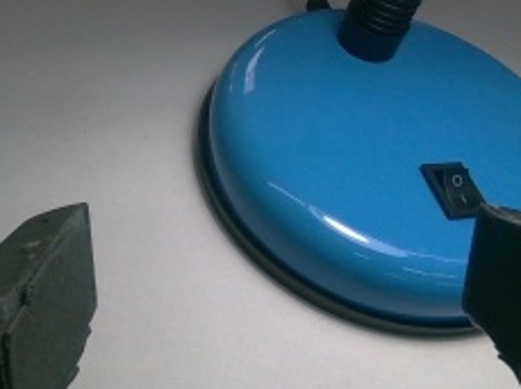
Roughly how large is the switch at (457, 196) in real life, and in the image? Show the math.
Real size ≈ 1.8 cm
Endpoints: (442, 165), (468, 216)
Size in the image = √((468 - 442)² + (216 - 165)²) = 57 px
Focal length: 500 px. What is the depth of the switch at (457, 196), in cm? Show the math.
Depth = focal length · real size / size in the image = 500 · 1.8 / 57 = 15.8 cm
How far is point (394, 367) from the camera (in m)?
0.14
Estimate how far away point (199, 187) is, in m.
0.17
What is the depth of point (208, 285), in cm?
15.0
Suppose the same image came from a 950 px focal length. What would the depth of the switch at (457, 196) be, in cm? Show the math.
Depth = focal length · real size / size in the image = 950 · 1.8 / 57 = 30.0 cm
